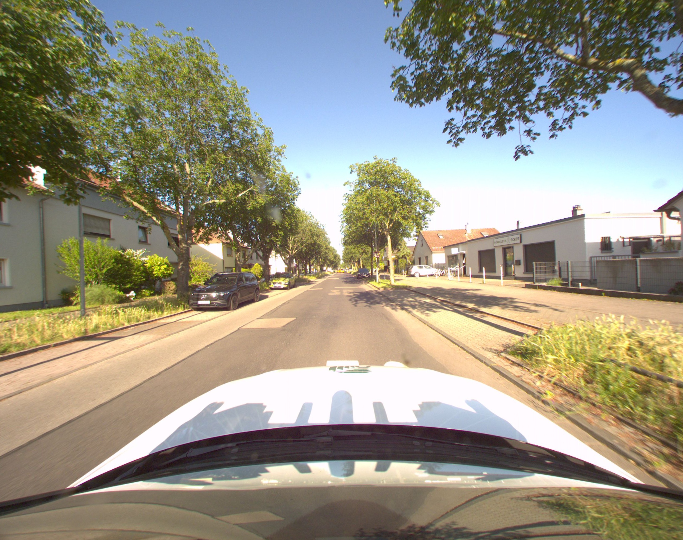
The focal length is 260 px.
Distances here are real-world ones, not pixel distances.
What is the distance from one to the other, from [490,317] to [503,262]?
48.2 ft

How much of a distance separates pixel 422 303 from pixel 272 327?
21.4 ft

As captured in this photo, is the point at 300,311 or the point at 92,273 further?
the point at 92,273

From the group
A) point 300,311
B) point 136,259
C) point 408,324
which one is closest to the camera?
point 408,324

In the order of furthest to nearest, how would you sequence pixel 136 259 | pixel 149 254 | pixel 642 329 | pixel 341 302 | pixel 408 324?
1. pixel 149 254
2. pixel 136 259
3. pixel 341 302
4. pixel 408 324
5. pixel 642 329

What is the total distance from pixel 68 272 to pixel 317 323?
51.5 ft

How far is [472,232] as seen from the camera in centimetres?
3764

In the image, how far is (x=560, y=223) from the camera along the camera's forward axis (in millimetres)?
14226

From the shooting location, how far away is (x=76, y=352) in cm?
560

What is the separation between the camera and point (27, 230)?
1281 cm

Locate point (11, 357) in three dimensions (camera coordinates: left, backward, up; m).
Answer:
(6.72, -5.13, -1.76)

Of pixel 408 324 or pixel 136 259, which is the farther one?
pixel 136 259

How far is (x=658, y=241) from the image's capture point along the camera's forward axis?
1281 cm

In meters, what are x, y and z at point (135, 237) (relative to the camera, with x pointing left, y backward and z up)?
(16.47, -19.94, 2.36)

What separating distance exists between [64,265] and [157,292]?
561 cm

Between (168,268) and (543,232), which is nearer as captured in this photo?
(543,232)

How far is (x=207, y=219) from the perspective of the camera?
15.9 meters

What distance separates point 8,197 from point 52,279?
39.8 ft

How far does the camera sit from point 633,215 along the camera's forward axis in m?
12.7

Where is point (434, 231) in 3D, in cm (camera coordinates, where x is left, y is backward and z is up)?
(-1330, -3832, 543)

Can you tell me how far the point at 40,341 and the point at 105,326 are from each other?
1.53 m

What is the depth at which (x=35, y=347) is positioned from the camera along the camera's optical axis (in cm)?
563

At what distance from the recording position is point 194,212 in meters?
13.1
